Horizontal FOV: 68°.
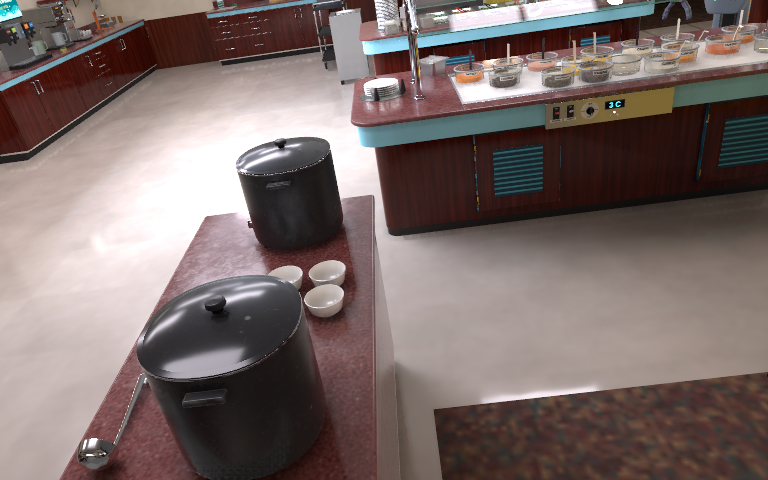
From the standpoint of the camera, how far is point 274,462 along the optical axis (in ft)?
3.771

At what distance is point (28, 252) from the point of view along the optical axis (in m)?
4.336

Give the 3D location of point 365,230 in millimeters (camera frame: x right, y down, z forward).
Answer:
(-67, -34, 2053)

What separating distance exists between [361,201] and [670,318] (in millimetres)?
1629

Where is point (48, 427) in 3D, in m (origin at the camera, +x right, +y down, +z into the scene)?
(-1.571, 0.878, 2.654)

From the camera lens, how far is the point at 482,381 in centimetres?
253.7

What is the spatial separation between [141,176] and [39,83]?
2405mm

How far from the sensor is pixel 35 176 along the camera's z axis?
591.4 centimetres

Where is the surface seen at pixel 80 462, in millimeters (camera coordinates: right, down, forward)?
(-650, 476, 1213)

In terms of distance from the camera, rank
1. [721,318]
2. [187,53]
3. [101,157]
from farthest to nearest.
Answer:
[187,53]
[101,157]
[721,318]

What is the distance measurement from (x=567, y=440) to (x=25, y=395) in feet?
8.597

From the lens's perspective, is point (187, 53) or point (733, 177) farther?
point (187, 53)

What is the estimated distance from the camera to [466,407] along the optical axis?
95.14 inches

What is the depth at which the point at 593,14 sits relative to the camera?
5.464 metres

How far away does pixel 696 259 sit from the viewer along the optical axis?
3113 mm

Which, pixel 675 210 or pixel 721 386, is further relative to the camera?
pixel 675 210

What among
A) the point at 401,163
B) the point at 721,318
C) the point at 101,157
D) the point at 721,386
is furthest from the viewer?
the point at 101,157

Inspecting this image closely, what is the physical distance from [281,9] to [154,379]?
9.272m

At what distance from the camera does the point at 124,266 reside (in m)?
3.932

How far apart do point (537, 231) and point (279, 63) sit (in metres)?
6.932

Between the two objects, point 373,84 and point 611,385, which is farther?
point 373,84

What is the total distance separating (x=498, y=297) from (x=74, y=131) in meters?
6.482

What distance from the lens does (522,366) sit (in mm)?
2584
